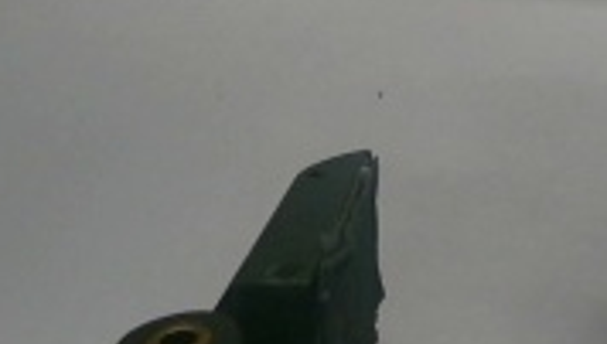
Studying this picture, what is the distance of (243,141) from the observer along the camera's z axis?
0.585 feet

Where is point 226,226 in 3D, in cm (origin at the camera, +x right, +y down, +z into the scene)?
(-1.5, 1.2, 16.5)

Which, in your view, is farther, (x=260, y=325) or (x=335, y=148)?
(x=335, y=148)

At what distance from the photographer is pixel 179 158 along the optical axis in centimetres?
18.3

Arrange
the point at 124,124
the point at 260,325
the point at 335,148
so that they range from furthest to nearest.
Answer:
the point at 124,124 > the point at 335,148 > the point at 260,325

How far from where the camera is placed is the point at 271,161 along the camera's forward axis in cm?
17.1

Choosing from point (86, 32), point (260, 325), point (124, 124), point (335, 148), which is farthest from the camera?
point (86, 32)

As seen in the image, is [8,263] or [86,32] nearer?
[8,263]

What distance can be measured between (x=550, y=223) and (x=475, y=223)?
0.015 meters

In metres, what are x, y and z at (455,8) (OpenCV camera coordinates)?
(0.038, -0.041, 0.180)

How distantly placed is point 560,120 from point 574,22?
30 mm

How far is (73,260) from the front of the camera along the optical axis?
17.5cm

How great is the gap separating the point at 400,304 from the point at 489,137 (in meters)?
0.041

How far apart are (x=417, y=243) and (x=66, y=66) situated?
12.2 centimetres

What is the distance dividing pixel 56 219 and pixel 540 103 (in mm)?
113

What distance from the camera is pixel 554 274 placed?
0.129 metres

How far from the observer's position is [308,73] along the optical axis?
0.184 meters

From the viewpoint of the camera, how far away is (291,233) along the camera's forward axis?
0.082 m

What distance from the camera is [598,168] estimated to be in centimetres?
13.9

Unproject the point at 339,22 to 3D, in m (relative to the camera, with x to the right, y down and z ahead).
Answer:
(0.010, -0.038, 0.192)

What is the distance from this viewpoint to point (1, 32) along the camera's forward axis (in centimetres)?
24.2

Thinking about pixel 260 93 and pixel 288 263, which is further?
pixel 260 93

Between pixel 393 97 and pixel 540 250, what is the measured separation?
2.11 inches
